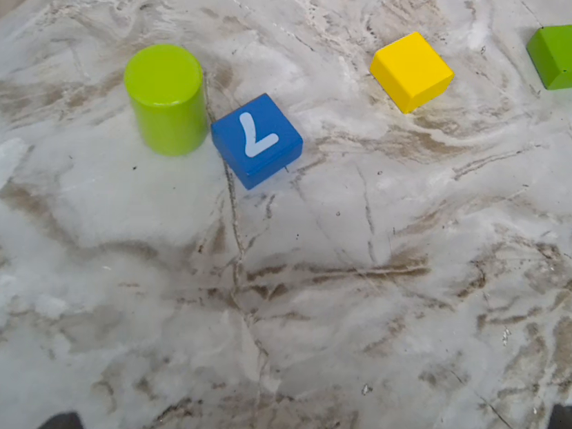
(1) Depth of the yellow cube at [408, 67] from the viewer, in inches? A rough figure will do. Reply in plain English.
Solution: Seen from the camera, the yellow cube at [408, 67] lies at a depth of 9 in.
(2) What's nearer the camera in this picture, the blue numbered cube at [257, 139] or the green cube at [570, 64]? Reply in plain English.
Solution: In this photo, of the blue numbered cube at [257, 139] and the green cube at [570, 64], the one closer to the camera is the blue numbered cube.
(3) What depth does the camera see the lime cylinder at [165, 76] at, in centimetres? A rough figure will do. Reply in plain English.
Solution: Along the camera's viewing axis, the lime cylinder at [165, 76] is 18 cm out.
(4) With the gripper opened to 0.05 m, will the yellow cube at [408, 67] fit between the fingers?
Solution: Yes.
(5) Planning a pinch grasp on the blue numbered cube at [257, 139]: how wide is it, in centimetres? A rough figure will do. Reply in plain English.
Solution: A gripper closing on the blue numbered cube at [257, 139] needs an opening of about 3 cm.
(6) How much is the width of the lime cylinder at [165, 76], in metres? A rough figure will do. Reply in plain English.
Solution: The width across the lime cylinder at [165, 76] works out to 0.03 m.
